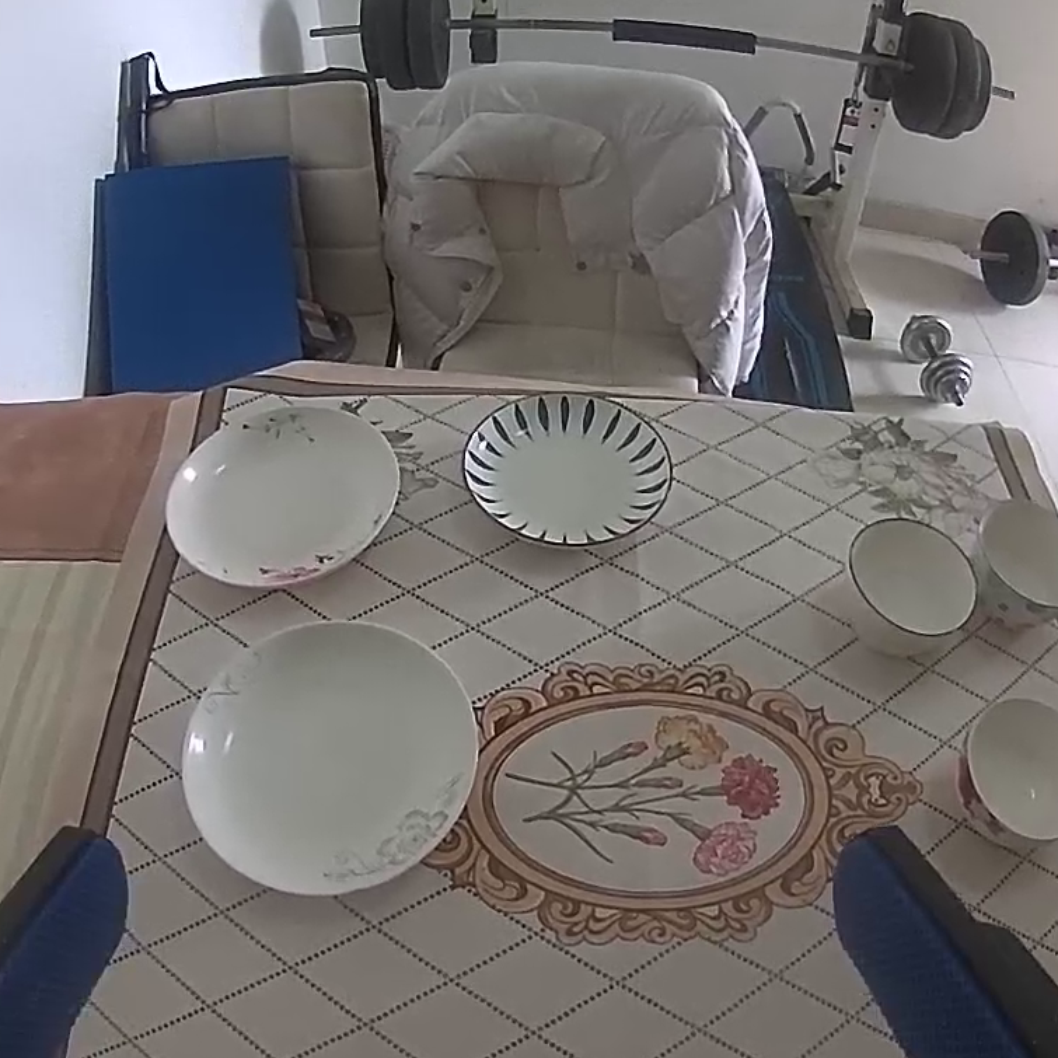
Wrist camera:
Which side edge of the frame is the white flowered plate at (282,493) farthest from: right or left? Right.
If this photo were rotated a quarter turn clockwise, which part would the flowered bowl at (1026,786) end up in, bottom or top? Bottom.
